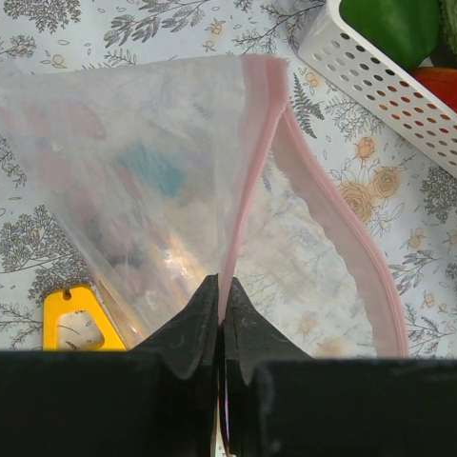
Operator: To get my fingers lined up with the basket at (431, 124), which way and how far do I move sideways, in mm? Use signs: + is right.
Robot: 174
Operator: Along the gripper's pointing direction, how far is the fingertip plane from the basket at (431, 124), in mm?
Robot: 209
